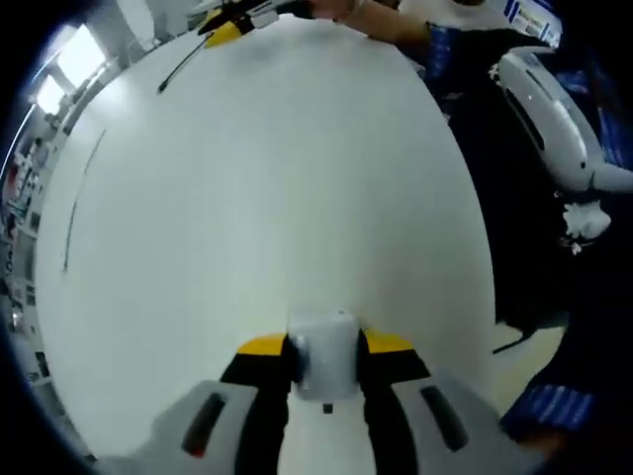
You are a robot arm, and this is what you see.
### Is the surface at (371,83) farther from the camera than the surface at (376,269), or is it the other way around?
The surface at (371,83).

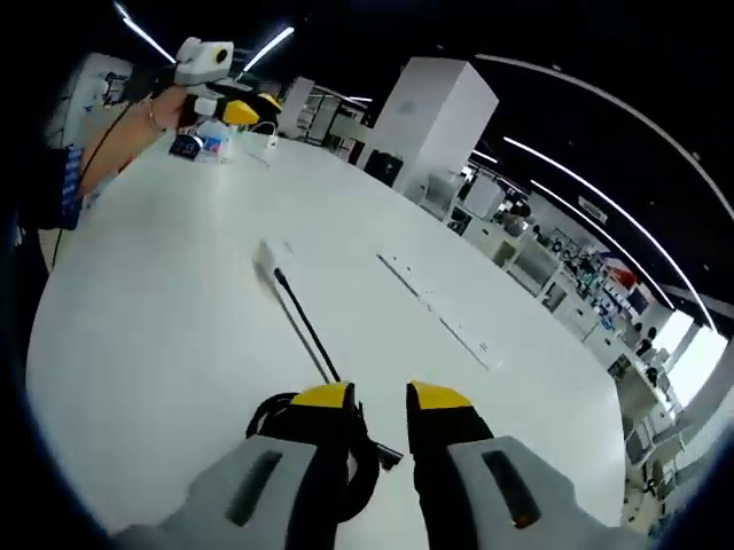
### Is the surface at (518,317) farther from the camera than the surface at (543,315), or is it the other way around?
The surface at (543,315).

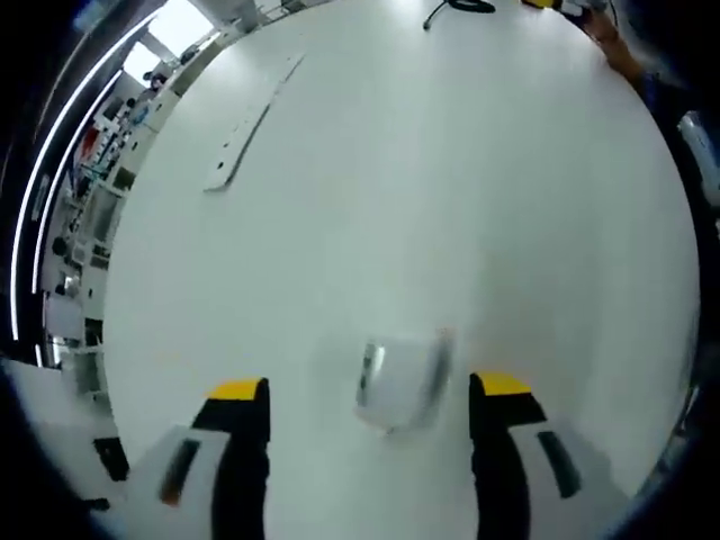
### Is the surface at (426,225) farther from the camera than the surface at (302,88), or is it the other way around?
The surface at (302,88).

